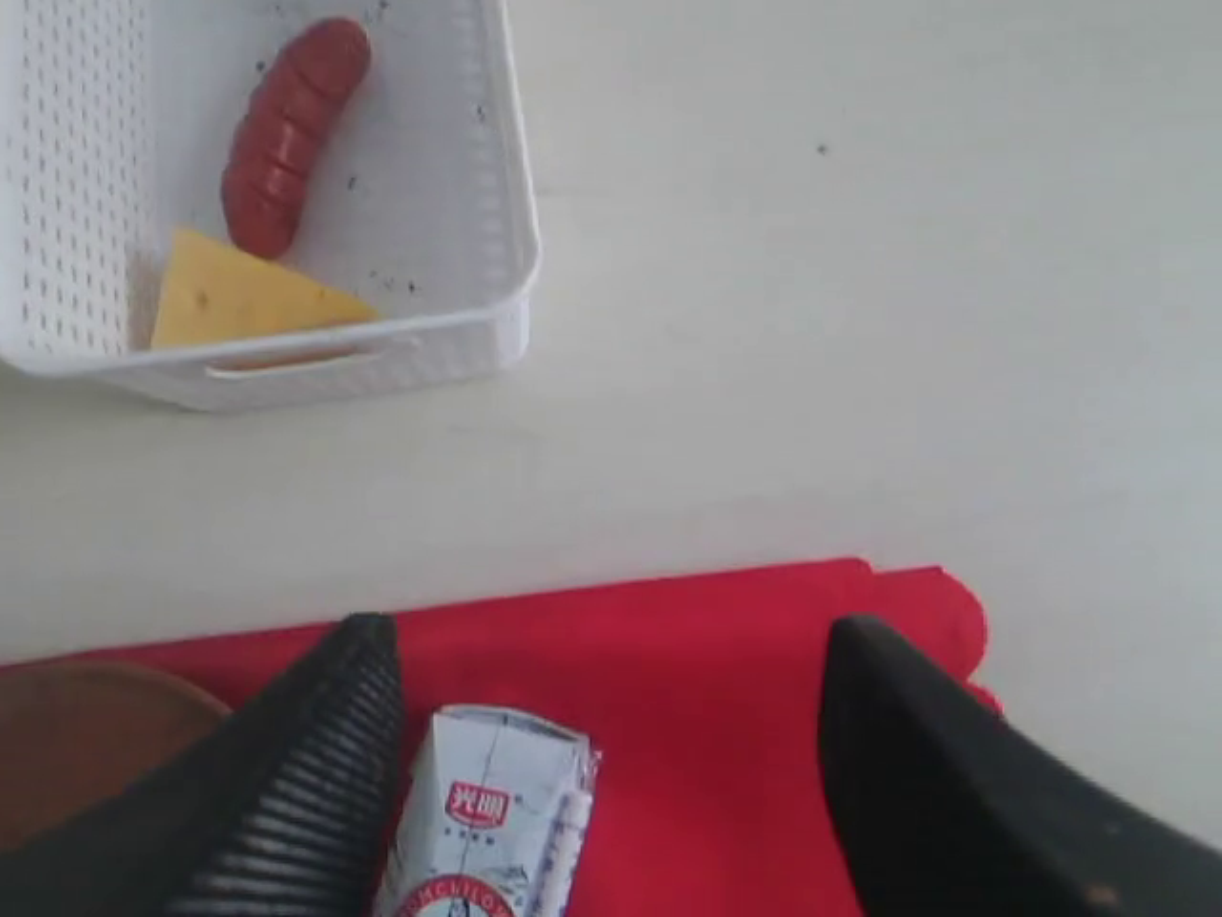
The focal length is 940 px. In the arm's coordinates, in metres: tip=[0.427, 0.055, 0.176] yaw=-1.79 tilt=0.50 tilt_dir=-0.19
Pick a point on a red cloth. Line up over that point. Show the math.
Red cloth: pixel (690, 677)
Where the gripper would land: (607, 609)
Error right in the image ≈ 0.027 m
Error up in the image ≈ -0.021 m
Image right, in the arm's axes = (cos(yaw), sin(yaw)) = (cos(-1.79), sin(-1.79)) = (-0.217, -0.976)
Image up, in the arm's axes = (-sin(yaw), cos(yaw)) = (0.976, -0.217)
Move = error right * image right + error up * image up = 0.027 * (-0.217, -0.976) + (-0.021) * (0.976, -0.217) = (-0.026, -0.022) m
Target = tip + move = (0.427, 0.055) + (-0.026, -0.022) = (0.401, 0.033) m
Distance to move = sqrt((-0.026)^2 + (-0.022)^2) = 0.034 m
Lined up to begin with (within 0.02 m)? 0.034 >= 0.02, so no
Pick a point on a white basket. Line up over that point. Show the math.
White basket: pixel (125, 94)
Where the gripper would land: (607, 609)
Error right in the image ≈ -0.177 m
Error up in the image ≈ 0.180 m
Image right, in the arm's axes = (cos(yaw), sin(yaw)) = (cos(-1.79), sin(-1.79)) = (-0.217, -0.976)
Image up, in the arm's axes = (-sin(yaw), cos(yaw)) = (0.976, -0.217)
Move = error right * image right + error up * image up = -0.177 * (-0.217, -0.976) + 0.180 * (0.976, -0.217) = (0.214, 0.134) m
Target = tip + move = (0.427, 0.055) + (0.214, 0.134) = (0.641, 0.189) m
Distance to move = sqrt(0.214^2 + 0.134^2) = 0.252 m
Lined up to begin with (within 0.02 m)? 0.252 >= 0.02, so no
